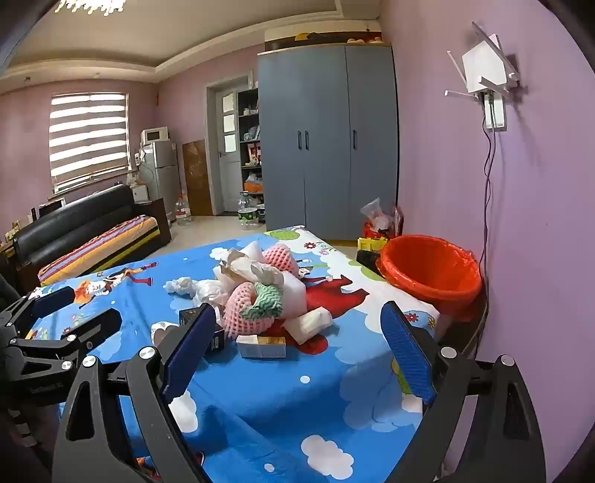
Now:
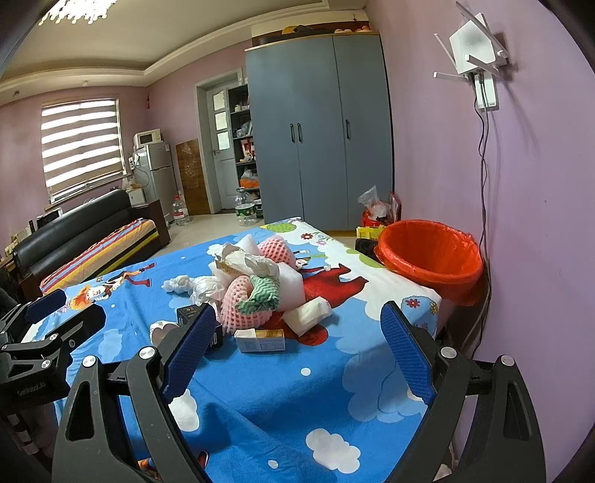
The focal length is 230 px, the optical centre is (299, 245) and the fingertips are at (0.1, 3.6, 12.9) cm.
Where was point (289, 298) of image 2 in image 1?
[291, 306]
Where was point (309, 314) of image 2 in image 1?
[311, 324]
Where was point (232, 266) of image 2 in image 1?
[237, 272]
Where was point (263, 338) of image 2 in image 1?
[264, 345]
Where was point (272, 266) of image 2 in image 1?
[277, 275]
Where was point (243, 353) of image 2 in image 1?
[244, 358]
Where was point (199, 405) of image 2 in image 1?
[199, 407]
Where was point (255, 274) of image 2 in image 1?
[259, 282]
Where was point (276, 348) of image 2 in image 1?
[277, 355]
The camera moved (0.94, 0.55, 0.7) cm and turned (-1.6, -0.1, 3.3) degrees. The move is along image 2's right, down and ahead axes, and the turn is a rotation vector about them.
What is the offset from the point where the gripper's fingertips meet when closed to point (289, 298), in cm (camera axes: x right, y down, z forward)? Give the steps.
In image 1: (291, 306)
Lens distortion: small
With the camera's turn undone = (291, 306) rotated by (1.6, 0.1, -3.3) degrees = (295, 300)
Disparity in x = 295 - 289 = 6 px, too small to triangulate
Depth ≈ 36.2 cm
Right of the camera ≈ -1.6 cm
Down from the camera ≈ 8.6 cm
Offset = (right, down, depth) - fingertips = (-1.6, 8.6, 36.2) - (0.1, 3.6, 12.9) = (-1.7, 5.0, 23.3) cm
If I closed now, would that point be between the fingertips? no
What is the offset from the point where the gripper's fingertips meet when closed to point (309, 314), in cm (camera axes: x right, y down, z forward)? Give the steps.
In image 1: (311, 324)
Lens distortion: small
With the camera's turn undone = (311, 324) rotated by (1.6, 0.1, -3.3) degrees = (316, 316)
Disparity in x = 316 - 309 = 7 px, too small to triangulate
Depth ≈ 32.9 cm
Right of the camera ≈ 1.5 cm
Down from the camera ≈ 10.4 cm
Offset = (right, down, depth) - fingertips = (1.5, 10.4, 32.9) - (0.1, 3.6, 12.9) = (1.4, 6.8, 20.0) cm
If I closed now, would that point be between the fingertips? no
